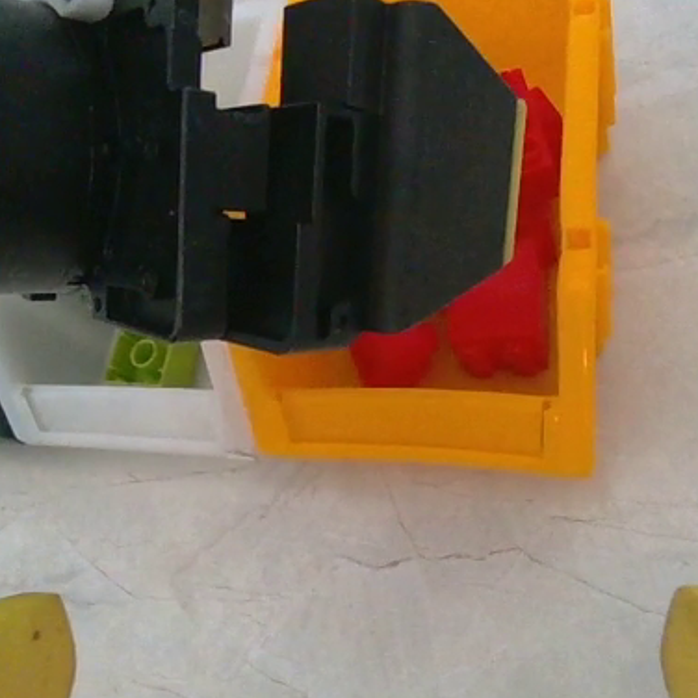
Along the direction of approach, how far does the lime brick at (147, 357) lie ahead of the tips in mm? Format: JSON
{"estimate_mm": 225}
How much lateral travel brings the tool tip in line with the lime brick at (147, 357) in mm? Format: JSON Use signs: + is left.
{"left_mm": 95}
